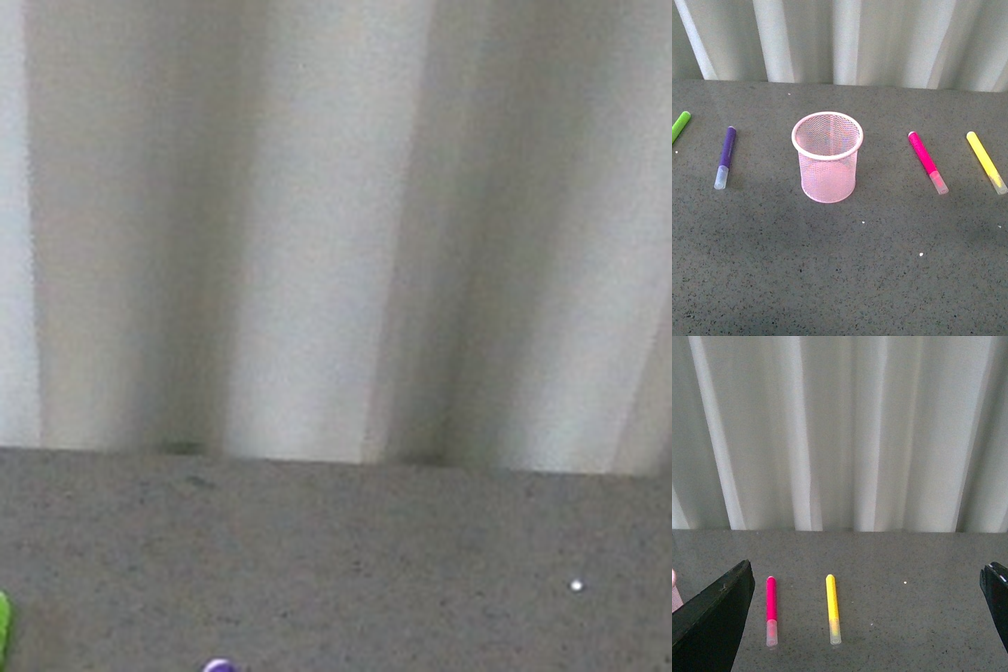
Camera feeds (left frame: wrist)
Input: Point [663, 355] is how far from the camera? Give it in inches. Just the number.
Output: 26.1
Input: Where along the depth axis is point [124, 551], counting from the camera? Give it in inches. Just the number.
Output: 22.4
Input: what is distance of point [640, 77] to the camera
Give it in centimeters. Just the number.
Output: 59.1
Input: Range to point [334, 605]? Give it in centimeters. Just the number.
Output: 55.5
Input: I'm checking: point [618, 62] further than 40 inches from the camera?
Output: Nope
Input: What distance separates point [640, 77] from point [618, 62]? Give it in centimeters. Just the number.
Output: 1.2
